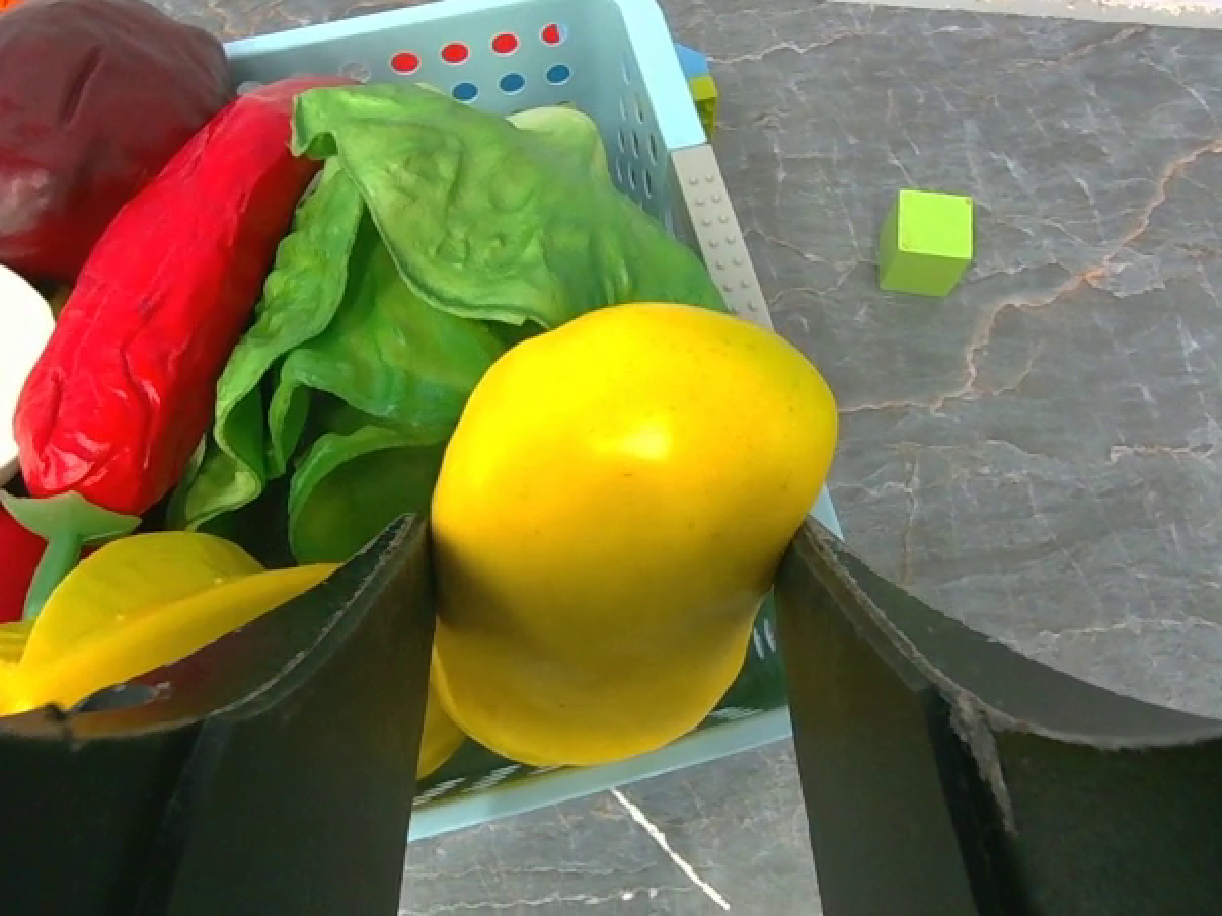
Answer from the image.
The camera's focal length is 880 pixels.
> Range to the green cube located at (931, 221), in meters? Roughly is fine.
I'd estimate 0.29 m.
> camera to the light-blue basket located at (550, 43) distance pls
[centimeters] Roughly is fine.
It's about 26 cm away.
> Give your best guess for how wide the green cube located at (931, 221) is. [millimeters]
Best guess: 29 mm.
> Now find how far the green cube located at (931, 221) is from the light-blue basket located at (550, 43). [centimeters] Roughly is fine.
Approximately 14 cm.
